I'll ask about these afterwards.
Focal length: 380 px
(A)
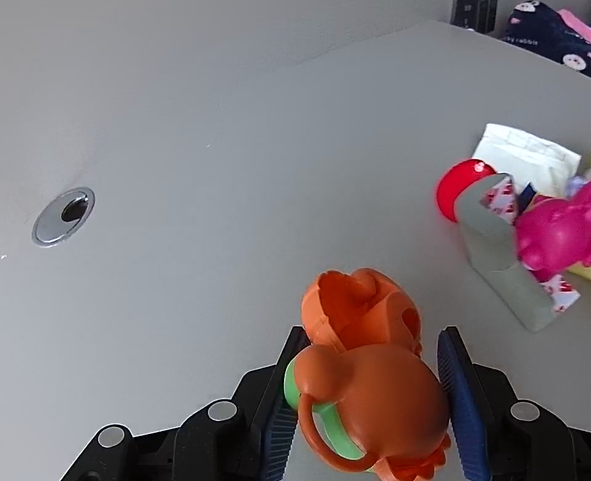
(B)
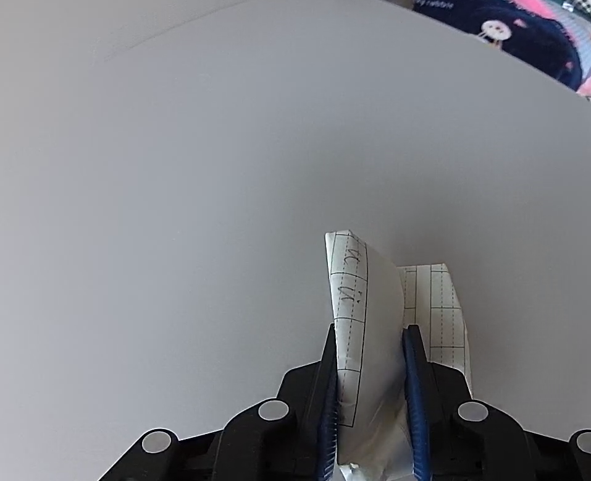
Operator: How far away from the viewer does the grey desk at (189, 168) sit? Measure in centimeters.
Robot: 21.4 cm.
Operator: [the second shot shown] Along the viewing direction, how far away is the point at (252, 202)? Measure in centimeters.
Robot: 19.8 cm.
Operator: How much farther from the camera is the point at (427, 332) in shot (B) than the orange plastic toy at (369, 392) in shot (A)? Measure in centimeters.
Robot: 3.9 cm.
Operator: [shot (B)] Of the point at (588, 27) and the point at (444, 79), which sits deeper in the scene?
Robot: The point at (588, 27).
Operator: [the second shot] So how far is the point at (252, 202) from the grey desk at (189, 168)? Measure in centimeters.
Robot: 4.9 cm.
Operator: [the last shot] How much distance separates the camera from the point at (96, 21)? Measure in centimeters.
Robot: 27.4 cm.
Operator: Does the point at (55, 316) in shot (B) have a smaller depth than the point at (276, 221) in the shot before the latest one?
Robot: Yes.
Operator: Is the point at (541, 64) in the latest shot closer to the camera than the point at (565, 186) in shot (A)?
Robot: No.
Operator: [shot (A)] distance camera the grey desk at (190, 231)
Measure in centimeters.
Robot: 24.3 cm.
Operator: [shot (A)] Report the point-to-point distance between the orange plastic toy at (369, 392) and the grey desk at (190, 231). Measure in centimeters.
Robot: 18.7 cm.
